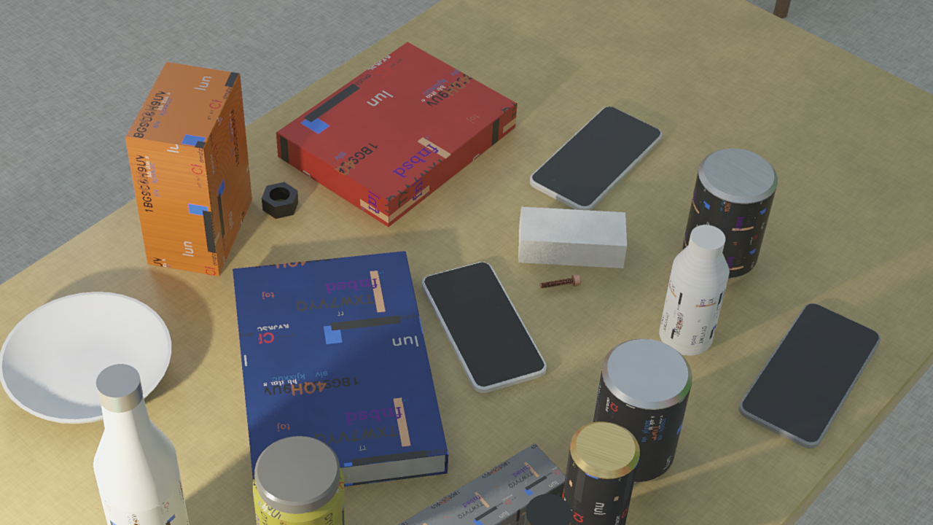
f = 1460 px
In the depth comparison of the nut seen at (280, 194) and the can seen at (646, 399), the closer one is the can.
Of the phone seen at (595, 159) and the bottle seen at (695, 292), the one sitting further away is the phone.
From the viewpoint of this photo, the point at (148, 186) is 4.3 feet away.
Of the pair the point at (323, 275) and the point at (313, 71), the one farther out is the point at (313, 71).
